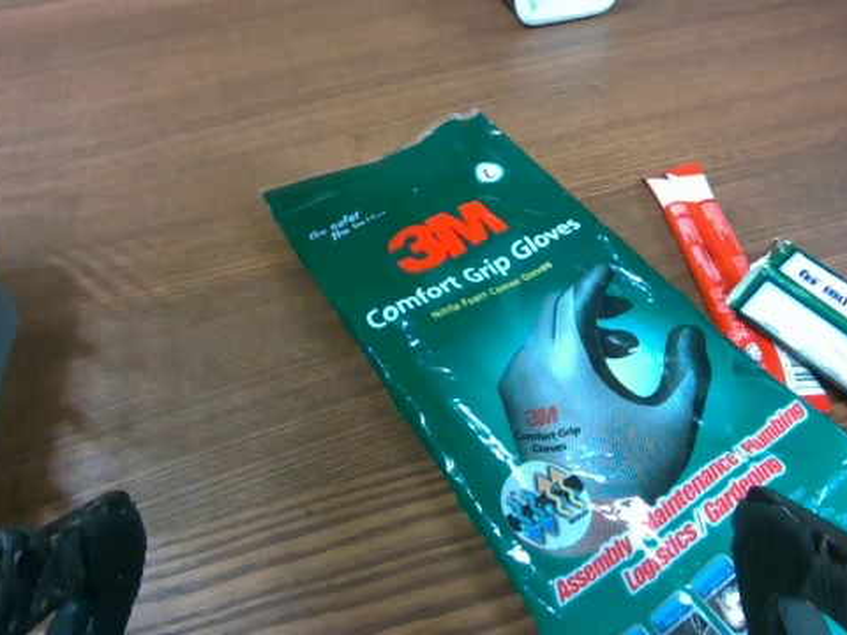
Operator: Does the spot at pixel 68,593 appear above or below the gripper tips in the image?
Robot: Below.
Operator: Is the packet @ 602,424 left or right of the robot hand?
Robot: Right.
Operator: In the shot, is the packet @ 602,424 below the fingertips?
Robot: No.
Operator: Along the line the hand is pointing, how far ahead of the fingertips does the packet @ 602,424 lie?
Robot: About 4.2 inches.
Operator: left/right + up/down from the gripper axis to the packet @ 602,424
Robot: 2.4 inches right, 2.3 inches down.
